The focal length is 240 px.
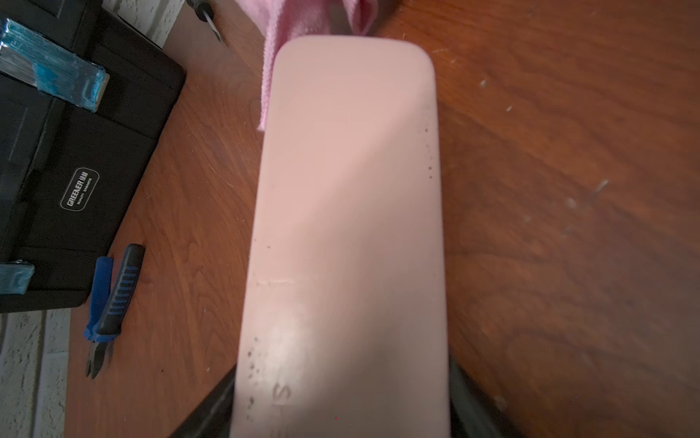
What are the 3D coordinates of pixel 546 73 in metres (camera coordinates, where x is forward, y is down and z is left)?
(0.098, -0.056, -0.081)

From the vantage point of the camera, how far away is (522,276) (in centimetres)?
9.0

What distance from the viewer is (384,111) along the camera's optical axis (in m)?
0.093

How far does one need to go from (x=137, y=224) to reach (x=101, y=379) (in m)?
0.185

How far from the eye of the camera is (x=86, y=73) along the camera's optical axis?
0.270 meters

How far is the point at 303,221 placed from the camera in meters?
0.083

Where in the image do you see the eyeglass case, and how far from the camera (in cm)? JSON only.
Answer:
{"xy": [348, 227], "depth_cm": 8.3}

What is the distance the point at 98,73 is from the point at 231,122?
18.6cm

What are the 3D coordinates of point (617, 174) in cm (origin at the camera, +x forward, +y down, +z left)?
(8.2, -1.5, -9.1)

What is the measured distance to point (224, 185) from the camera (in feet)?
0.723

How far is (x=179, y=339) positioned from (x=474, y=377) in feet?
0.761

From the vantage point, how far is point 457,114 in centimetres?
11.6

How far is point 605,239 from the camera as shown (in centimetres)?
8.0

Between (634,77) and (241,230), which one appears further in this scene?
(241,230)

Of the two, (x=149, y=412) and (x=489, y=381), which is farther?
(x=149, y=412)

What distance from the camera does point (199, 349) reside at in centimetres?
19.3

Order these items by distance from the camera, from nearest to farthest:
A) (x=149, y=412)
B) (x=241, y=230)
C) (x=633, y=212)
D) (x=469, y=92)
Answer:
1. (x=633, y=212)
2. (x=469, y=92)
3. (x=241, y=230)
4. (x=149, y=412)

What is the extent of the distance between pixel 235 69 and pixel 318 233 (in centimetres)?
25.2
